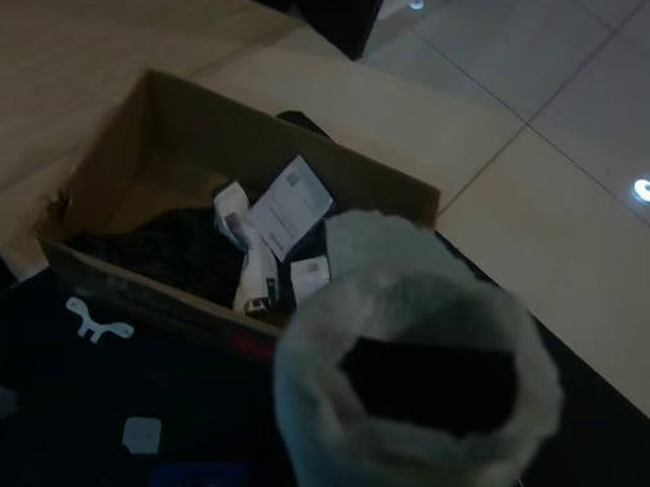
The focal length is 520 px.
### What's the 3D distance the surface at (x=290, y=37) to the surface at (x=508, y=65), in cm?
Approx. 46.2 centimetres.

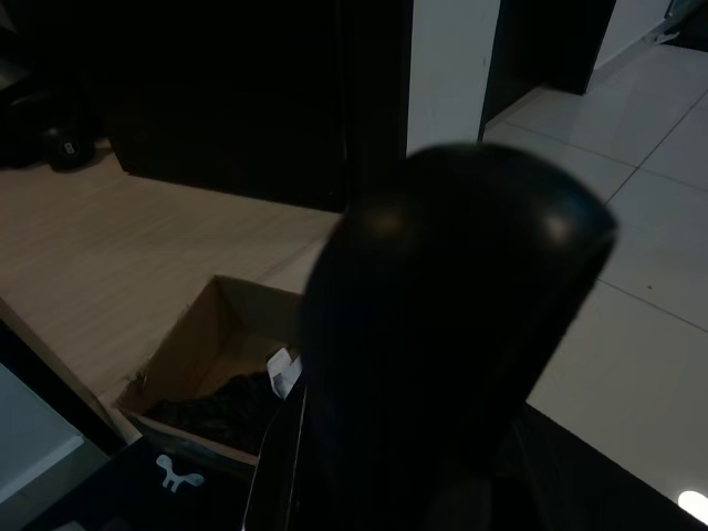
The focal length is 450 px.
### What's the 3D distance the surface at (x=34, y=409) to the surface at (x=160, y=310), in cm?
Approx. 36.7 centimetres.

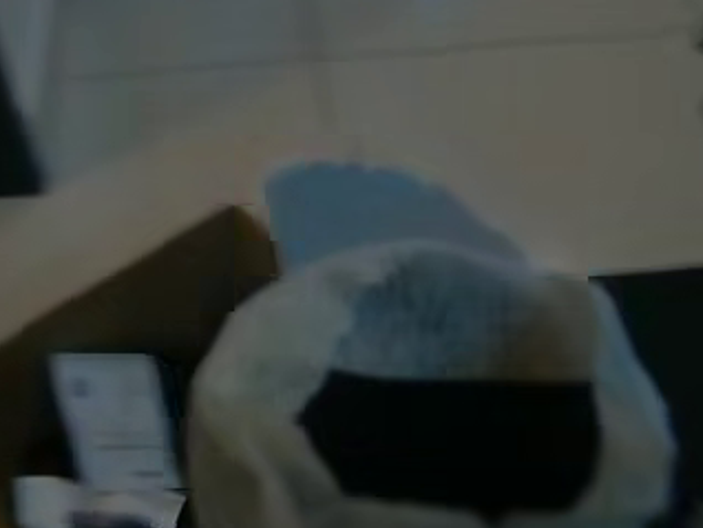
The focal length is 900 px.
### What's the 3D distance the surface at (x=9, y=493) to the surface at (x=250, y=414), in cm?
Approx. 70.0 centimetres.

